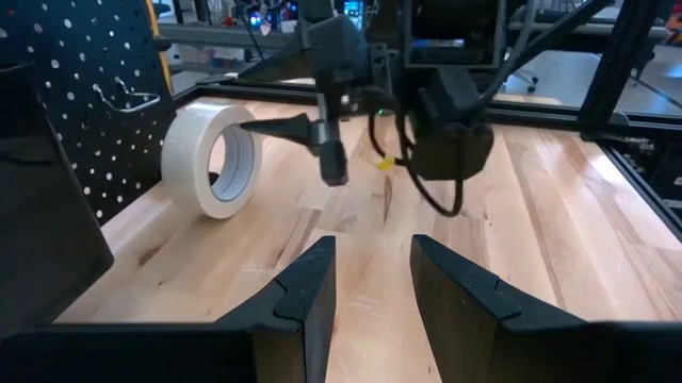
Input: Which way should the roll slide to reach the farther side edge of the photo, right or left?
Output: right
Input: Which way, right or left, should a helper shove the roll, as seen by the camera, so the gap between it and the gripper grows?
Output: left
